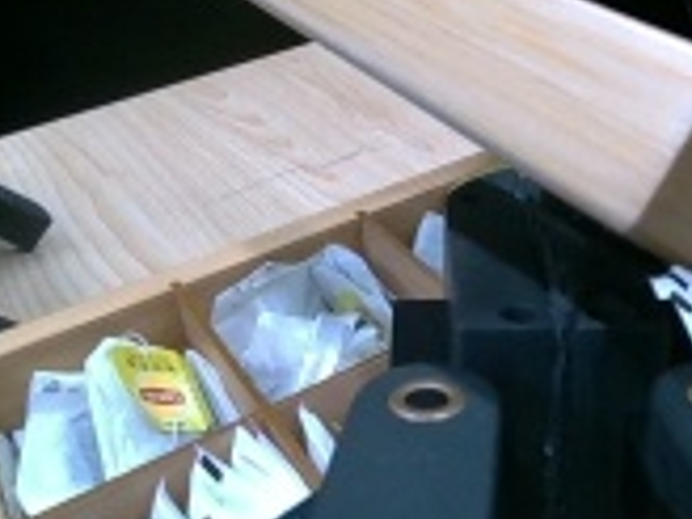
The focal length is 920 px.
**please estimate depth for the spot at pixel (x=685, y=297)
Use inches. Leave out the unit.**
11.4

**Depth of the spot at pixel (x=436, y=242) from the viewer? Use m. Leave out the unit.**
0.333

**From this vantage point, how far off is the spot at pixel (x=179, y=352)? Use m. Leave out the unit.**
0.312

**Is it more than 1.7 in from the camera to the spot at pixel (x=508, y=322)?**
yes

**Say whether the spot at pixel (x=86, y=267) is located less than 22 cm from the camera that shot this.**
no

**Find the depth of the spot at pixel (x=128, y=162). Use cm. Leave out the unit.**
52.7

